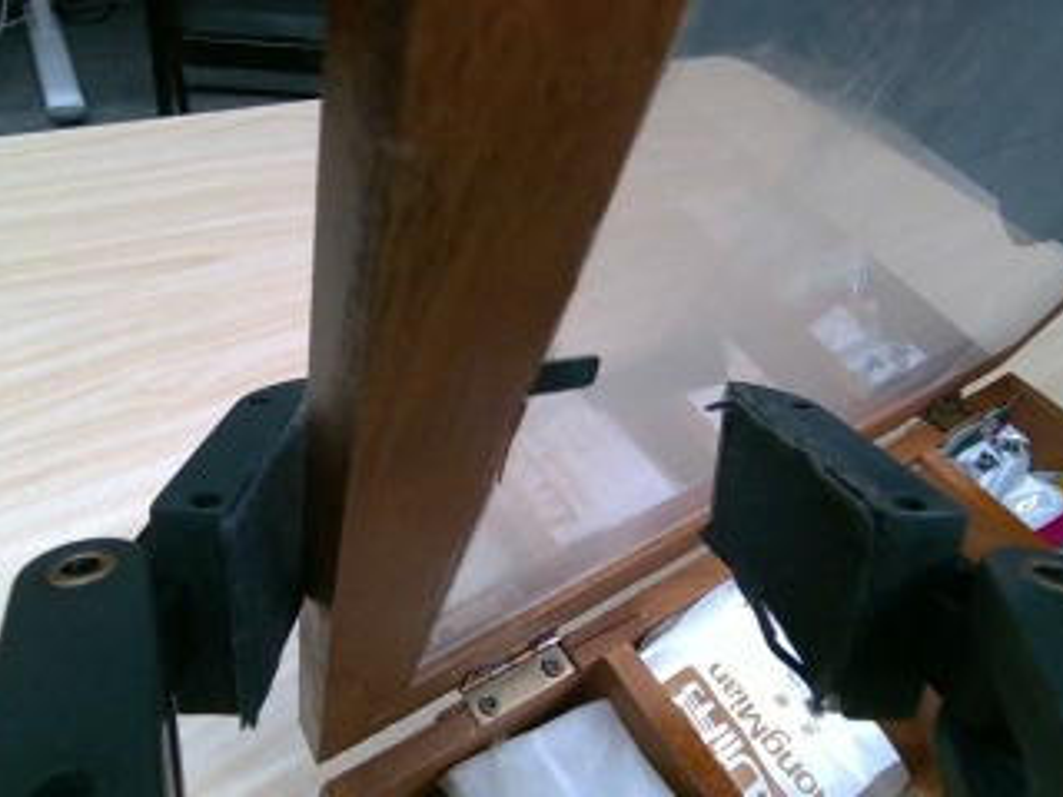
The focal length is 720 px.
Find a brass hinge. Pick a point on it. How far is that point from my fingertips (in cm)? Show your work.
Where the fingertips would meet: at (522, 446), depth ≈ 11.4 cm
Brass hinge: at (503, 685), depth ≈ 14.6 cm
Ahead = object depth - fingertip depth = 14.6 - 11.4 = 3.2 cm
Right of the fingertips ≈ -0.1 cm
Down from the fingertips ≈ 5.1 cm
Total distance = √(ahead² + right² + down²) = √(3.2² + (-0.1)² + 5.1²) = 6.0 cm
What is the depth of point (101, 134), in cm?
33.7
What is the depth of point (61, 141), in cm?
32.8
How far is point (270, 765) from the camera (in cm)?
17.3
